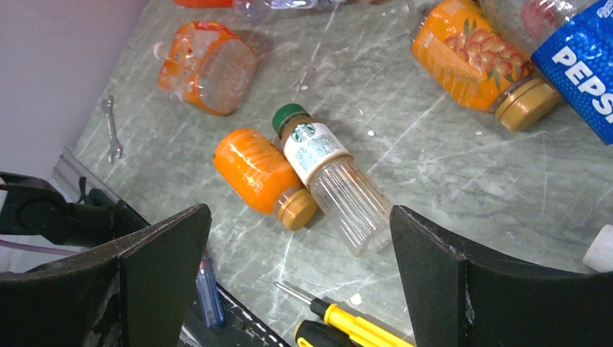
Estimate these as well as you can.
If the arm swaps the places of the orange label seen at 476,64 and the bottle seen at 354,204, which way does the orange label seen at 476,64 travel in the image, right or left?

left

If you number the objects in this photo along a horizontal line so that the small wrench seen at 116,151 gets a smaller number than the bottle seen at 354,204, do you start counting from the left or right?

left

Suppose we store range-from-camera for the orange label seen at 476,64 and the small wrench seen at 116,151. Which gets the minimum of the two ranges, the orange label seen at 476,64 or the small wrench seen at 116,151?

the orange label

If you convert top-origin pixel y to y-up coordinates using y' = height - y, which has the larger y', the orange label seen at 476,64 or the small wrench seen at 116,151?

the orange label

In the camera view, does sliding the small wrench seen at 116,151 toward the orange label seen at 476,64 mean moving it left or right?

right

